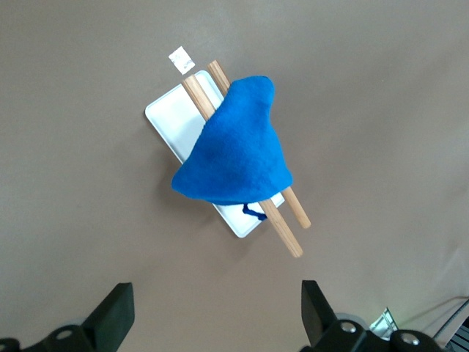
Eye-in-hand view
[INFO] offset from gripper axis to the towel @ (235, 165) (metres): 0.01 right and 0.07 up
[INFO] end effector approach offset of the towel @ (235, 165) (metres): 0.13
